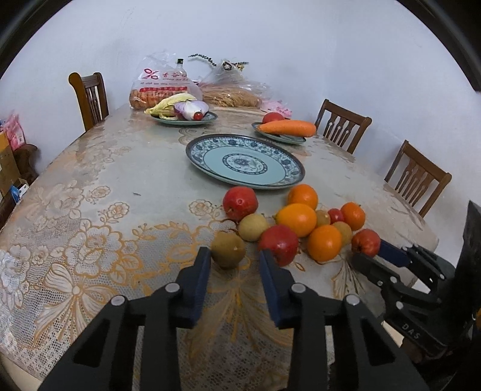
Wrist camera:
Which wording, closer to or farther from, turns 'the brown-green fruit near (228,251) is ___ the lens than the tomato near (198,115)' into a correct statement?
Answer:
closer to
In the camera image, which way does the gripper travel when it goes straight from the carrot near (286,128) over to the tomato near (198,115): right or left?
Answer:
left
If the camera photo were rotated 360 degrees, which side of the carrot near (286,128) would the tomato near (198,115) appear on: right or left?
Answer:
left
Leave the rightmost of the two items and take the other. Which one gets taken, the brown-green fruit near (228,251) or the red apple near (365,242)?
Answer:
the brown-green fruit
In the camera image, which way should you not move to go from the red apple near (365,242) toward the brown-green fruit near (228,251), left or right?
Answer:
right
